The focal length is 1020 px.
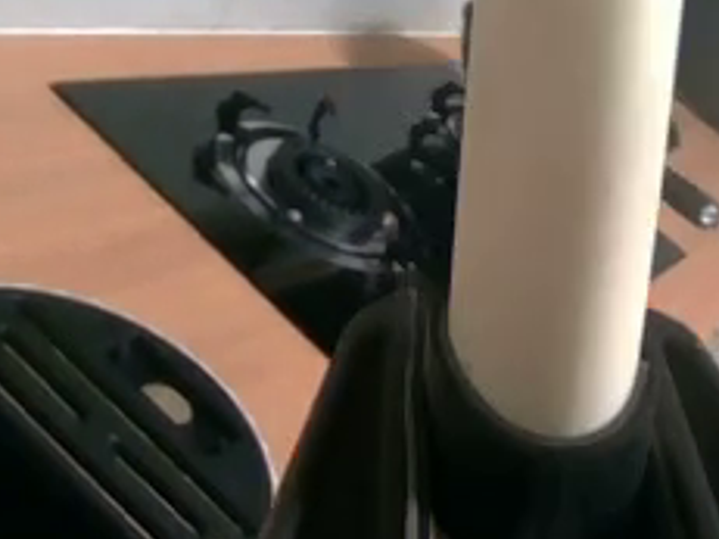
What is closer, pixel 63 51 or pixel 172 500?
pixel 172 500

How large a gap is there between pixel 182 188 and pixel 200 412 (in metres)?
0.53

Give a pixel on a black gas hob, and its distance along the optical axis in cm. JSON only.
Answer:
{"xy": [269, 163], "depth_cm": 91.3}

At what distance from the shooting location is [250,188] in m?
0.89

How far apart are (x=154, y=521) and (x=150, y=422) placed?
0.04 m

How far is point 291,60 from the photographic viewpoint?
1.14 m

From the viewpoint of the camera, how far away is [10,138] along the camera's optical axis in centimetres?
80.2

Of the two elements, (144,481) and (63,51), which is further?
(63,51)

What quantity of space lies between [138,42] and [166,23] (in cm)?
4.9

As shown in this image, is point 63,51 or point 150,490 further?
point 63,51

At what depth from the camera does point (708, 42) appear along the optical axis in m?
1.79

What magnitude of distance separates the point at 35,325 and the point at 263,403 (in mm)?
347

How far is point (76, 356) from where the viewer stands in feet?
1.13

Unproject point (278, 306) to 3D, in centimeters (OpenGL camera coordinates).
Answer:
(-6.1, -3.1, -80.1)

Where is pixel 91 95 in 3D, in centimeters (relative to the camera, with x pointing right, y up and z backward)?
(-22.2, 14.3, -89.3)

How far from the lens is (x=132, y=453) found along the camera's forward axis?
1.057 ft

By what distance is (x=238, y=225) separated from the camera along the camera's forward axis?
0.85 metres

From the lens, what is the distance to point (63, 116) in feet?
2.81
